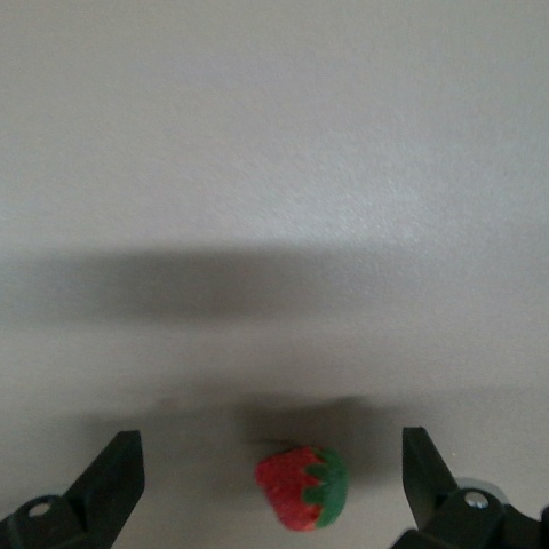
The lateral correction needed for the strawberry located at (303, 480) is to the right.
